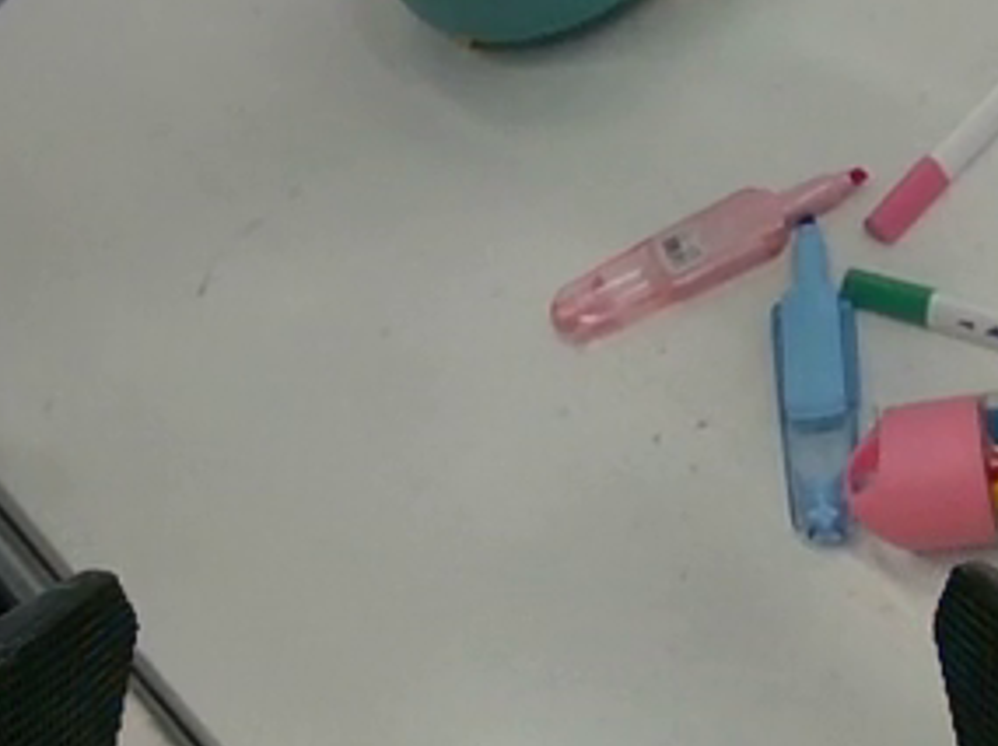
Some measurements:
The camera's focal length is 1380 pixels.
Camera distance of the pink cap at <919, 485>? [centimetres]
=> 37.9
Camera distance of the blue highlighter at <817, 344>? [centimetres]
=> 43.8
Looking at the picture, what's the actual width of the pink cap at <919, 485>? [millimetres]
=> 40
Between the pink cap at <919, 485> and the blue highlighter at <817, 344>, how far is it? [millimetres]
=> 74
